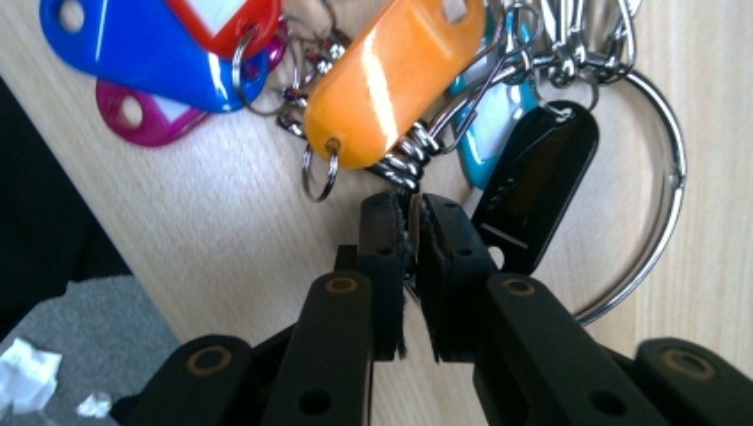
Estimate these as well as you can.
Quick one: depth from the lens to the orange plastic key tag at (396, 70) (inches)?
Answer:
3.4 inches
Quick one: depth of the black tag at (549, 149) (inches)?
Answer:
4.0 inches
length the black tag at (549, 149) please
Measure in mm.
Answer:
42 millimetres
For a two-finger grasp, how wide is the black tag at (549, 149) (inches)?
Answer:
0.8 inches
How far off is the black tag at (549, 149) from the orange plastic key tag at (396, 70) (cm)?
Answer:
4.7 centimetres
